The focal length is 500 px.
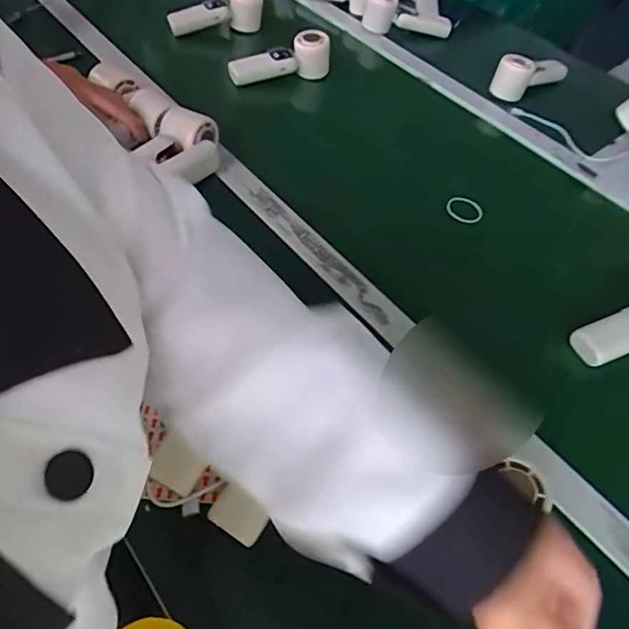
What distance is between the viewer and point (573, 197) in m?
0.791

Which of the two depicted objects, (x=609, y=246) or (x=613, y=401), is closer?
(x=613, y=401)

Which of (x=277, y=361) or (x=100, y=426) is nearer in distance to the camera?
(x=100, y=426)

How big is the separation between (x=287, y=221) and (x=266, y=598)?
0.403 meters

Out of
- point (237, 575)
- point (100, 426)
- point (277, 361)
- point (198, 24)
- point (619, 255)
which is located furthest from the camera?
point (198, 24)

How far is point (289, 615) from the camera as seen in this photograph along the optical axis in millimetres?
394

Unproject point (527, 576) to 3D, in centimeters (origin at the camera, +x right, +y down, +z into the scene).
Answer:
(9.7, 12.0, 22.7)

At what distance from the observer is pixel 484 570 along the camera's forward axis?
0.235 meters

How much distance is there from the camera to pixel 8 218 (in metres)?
0.169

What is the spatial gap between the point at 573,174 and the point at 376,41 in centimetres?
44.2

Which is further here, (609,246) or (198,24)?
(198,24)

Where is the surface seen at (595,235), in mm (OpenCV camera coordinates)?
(452, -127, 798)

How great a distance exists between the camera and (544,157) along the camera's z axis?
2.577ft

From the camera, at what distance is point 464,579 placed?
23.7 cm

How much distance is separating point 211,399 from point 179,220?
0.094 m

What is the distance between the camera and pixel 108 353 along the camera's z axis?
0.603ft

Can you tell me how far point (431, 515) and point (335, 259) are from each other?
384mm

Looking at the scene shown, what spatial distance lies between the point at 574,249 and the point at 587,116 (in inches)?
10.32

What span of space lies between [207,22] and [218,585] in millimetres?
906

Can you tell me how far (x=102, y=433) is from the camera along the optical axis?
0.201 metres

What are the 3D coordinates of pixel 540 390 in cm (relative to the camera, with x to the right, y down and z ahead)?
(24.8, 8.3, 54.3)

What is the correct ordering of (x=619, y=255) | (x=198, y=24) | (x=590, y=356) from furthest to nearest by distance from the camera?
(x=198, y=24) → (x=619, y=255) → (x=590, y=356)

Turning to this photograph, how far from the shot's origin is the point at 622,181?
29.94 inches
